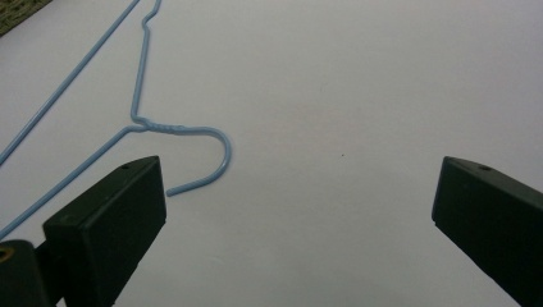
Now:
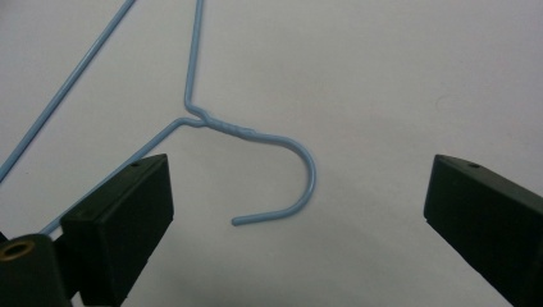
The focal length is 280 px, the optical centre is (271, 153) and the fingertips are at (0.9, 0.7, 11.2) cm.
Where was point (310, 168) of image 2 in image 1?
[226, 145]
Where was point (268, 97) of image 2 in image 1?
[195, 103]
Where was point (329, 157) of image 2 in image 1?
[241, 136]
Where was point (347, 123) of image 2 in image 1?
[254, 111]
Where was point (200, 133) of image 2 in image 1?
[143, 136]
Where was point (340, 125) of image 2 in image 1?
[249, 113]
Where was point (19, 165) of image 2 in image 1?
out of view
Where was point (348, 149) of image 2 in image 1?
[256, 128]
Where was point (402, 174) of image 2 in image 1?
[297, 140]
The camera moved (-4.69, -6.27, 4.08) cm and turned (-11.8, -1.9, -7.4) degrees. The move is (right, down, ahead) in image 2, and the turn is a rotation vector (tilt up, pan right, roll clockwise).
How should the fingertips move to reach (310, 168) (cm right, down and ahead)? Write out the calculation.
In image 1: (226, 145)
Lens distortion: small
Without the rotation = (226, 145) rotated by (11.8, 1.9, 7.4) degrees = (240, 81)
Parallax in y = 81 - 168 = -87 px
Pixels from centre = 81 - 153 = -72 px
Depth = (focal length * move down - pixels from centre * move ahead) / parallax = (280 * (-6.27) - (-72) * 4.08) / (-87) = (-1755.6 - (-293.76)) / (-87) = -1461.84 / (-87) = 16.8 cm
Right of the camera = (x - centre x) * depth / focal length = (310 - 271) * 16.8 / 280 = 2.3 cm
Down from the camera = (y - centre y) * depth / focal length = (168 - 153) * 16.8 / 280 = 0.9 cm
From the fingertips = (right, down, depth) - fingertips = (2.3, 0.9, 16.8) - (0.9, 0.7, 11.2) = (1.4, 0.2, 5.6) cm
Is that point where the fingertips would close? no
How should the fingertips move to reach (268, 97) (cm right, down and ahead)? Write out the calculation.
In image 1: (195, 103)
Lens distortion: small
Without the rotation = (195, 103) rotated by (11.8, 1.9, 7.4) degrees = (212, 32)
Parallax in y = 32 - 97 = -65 px
Pixels from centre = 32 - 153 = -121 px
Depth = (focal length * move down - pixels from centre * move ahead) / parallax = (280 * (-6.27) - (-121) * 4.08) / (-65) = (-1755.6 - (-493.68)) / (-65) = -1261.92 / (-65) = 19.4 cm
Right of the camera = (x - centre x) * depth / focal length = (268 - 271) * 19.4 / 280 = -0.2 cm
Down from the camera = (y - centre y) * depth / focal length = (97 - 153) * 19.4 / 280 = -3.9 cm
From the fingertips = (right, down, depth) - fingertips = (-0.2, -3.9, 19.4) - (0.9, 0.7, 11.2) = (-1.1, -4.6, 8.2) cm
Is that point where the fingertips would close? no
